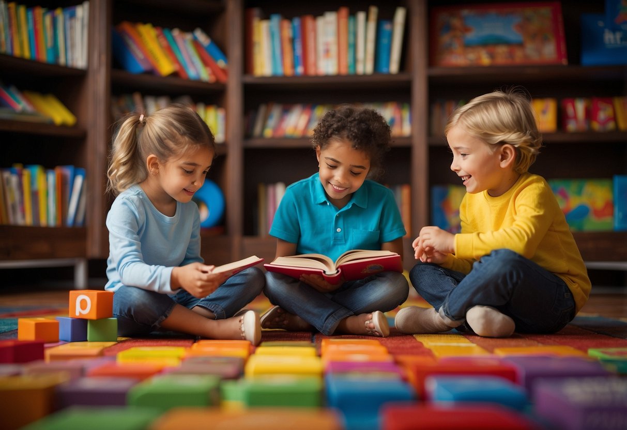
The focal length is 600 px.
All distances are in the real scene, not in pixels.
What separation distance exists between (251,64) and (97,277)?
1.25 meters

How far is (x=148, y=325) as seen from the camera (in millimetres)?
1303

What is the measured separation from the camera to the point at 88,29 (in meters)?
2.46

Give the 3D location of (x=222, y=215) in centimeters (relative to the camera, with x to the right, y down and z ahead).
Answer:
(-40, 0, 265)

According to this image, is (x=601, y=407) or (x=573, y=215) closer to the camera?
(x=601, y=407)

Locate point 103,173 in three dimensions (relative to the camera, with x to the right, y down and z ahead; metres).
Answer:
(-0.86, -0.17, 2.45)

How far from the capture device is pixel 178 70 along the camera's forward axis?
264 cm

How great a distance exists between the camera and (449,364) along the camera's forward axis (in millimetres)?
793

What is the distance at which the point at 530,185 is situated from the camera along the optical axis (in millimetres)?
1331

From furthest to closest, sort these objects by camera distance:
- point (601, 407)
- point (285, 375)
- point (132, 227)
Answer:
point (132, 227) > point (285, 375) > point (601, 407)

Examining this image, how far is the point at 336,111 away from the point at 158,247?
548mm

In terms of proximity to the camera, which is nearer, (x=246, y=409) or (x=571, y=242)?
(x=246, y=409)

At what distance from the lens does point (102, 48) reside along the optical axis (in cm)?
245

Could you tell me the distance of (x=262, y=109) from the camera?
2732mm

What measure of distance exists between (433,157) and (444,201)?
0.28 metres

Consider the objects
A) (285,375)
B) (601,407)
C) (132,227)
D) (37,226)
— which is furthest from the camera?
(37,226)

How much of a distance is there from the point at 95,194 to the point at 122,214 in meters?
1.23

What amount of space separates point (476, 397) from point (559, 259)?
0.81 m

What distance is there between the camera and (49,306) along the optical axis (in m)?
1.98

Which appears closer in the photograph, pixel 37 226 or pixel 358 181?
pixel 358 181

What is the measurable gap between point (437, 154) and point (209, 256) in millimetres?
1160

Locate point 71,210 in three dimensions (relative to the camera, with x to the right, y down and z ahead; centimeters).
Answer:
(-100, -2, 248)

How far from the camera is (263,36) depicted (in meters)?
2.66
